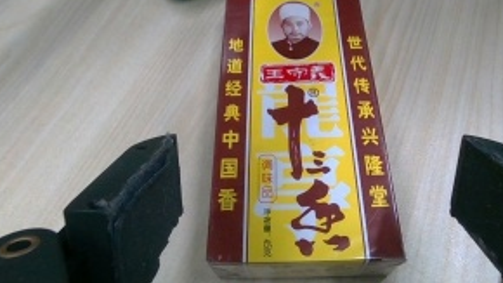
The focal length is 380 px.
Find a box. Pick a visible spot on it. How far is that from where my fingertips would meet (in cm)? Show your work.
Where the fingertips would meet: pixel (316, 158), depth ≈ 11.4 cm
Box: pixel (306, 223), depth ≈ 11.3 cm
Ahead = object depth - fingertip depth = 11.3 - 11.4 = -0.1 cm
Right of the fingertips ≈ -0.3 cm
Down from the fingertips ≈ 1.9 cm
Straight-line distance = sqrt(ahead^2 + right^2 + down^2) = sqrt((-0.1)^2 + (-0.3)^2 + 1.9^2) = 1.9 cm
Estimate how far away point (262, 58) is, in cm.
14.5
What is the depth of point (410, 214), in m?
0.140
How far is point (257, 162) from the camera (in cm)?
12.3
